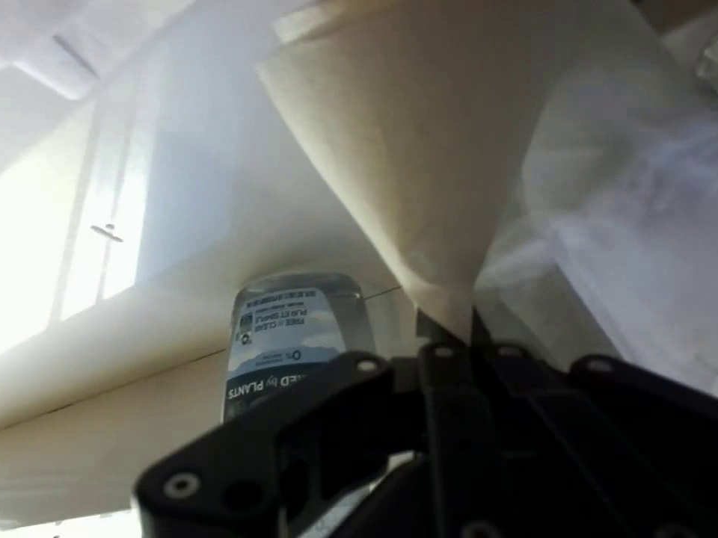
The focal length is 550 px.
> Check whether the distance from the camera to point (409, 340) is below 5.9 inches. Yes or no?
No
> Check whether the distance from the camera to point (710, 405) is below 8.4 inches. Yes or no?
Yes
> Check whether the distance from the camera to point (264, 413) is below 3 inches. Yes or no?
No
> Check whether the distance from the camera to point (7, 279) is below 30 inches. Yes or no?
Yes
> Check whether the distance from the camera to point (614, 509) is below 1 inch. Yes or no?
No
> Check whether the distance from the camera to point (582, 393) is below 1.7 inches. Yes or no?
No
